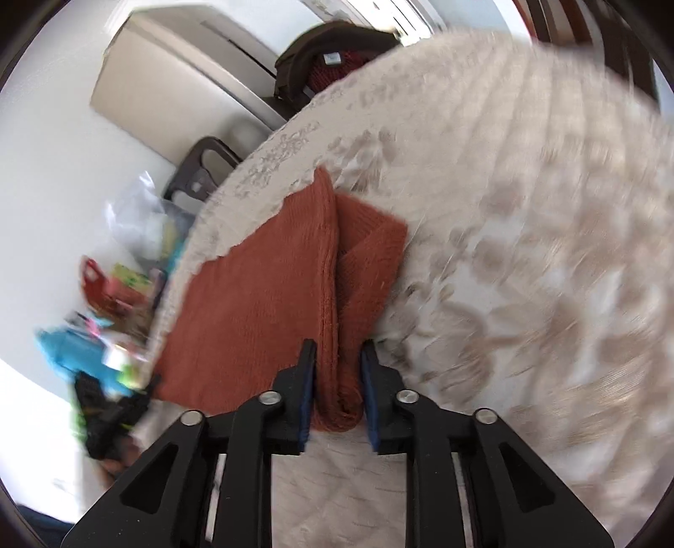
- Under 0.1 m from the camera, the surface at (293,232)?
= no
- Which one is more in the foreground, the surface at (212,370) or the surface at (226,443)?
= surface at (226,443)
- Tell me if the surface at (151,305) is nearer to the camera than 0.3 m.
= no
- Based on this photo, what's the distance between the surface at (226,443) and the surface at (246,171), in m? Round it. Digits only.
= 0.62
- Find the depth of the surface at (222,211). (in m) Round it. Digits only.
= 0.52
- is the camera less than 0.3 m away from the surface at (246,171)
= no
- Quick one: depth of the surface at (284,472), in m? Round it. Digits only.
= 0.13
